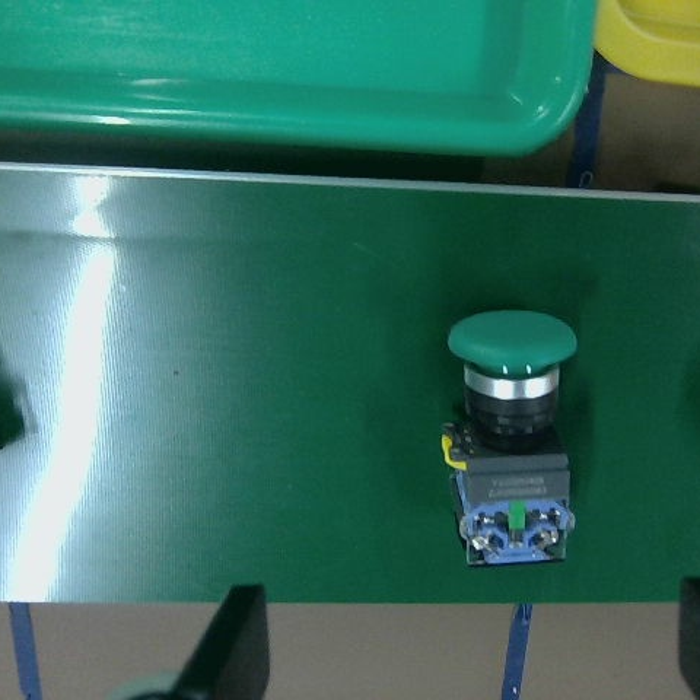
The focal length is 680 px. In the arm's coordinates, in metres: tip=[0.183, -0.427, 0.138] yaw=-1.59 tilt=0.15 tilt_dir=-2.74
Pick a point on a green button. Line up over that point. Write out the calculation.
Green button: pixel (508, 343)
Going straight down, the gripper lands at: (444, 487)
Gap right in the picture ≈ 0.020 m
Gap up in the picture ≈ 0.046 m
Picture right, in the arm's axes = (cos(yaw), sin(yaw)) = (cos(-1.59), sin(-1.59)) = (-0.019, -1.000)
Picture up, in the arm's axes = (-sin(yaw), cos(yaw)) = (1.000, -0.019)
Move = gap right · picture right + gap up · picture up = 0.020 · (-0.019, -1.000) + 0.046 · (1.000, -0.019) = (0.046, -0.021) m
Goal = tip + move = (0.183, -0.427) + (0.046, -0.021) = (0.229, -0.448) m
Distance to move = √(0.046² + (-0.021)²) = 0.051 m
Lined up to begin with (within 0.02 m)? 0.051 ≥ 0.02, so no
